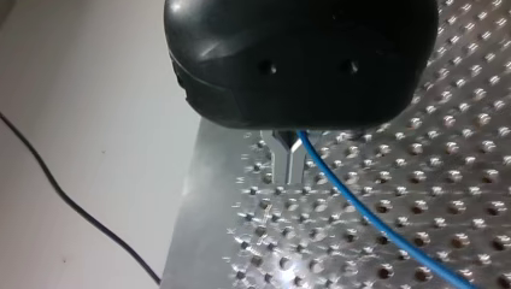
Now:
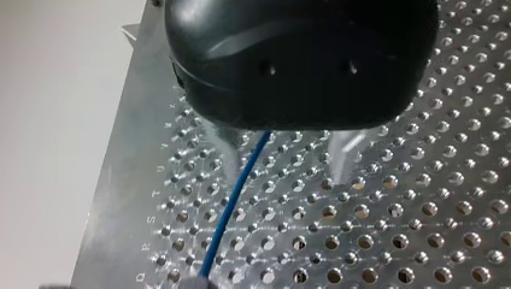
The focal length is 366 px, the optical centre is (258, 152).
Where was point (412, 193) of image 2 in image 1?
[485, 13]
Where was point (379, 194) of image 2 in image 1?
[454, 18]
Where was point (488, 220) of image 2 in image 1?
out of view
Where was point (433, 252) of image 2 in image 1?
[500, 52]
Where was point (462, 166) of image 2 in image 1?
out of view
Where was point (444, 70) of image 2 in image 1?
out of view
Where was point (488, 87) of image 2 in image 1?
out of view
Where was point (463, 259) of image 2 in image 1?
out of view
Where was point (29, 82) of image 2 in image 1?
out of view
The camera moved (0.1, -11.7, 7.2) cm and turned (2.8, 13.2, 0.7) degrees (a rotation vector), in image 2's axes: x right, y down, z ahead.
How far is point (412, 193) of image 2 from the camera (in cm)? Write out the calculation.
In image 1: (485, 13)
Lens distortion: small
Without the rotation = (485, 13) rotated by (-2.8, -13.2, -0.7) degrees = (377, 44)
Disparity in y = 44 - 193 = -149 px
Pixels from centre = 44 - 152 = -108 px
Depth = (focal length * move down - pixels from centre * move ahead) / disparity = (366 * (-11.7) - (-108) * 7.2) / (-149) = (-4282.2 - (-777.6)) / (-149) = -3504.6 / (-149) = 23.5 cm
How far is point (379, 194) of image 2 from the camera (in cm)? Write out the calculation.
In image 1: (454, 18)
Lens distortion: small
Without the rotation = (454, 18) rotated by (-2.8, -13.2, -0.7) degrees = (352, 47)
Disparity in y = 47 - 194 = -147 px
Pixels from centre = 47 - 152 = -105 px
Depth = (focal length * move down - pixels from centre * move ahead) / disparity = (366 * (-11.7) - (-105) * 7.2) / (-147) = (-4282.2 - (-756)) / (-147) = -3526.2 / (-147) = 24.0 cm
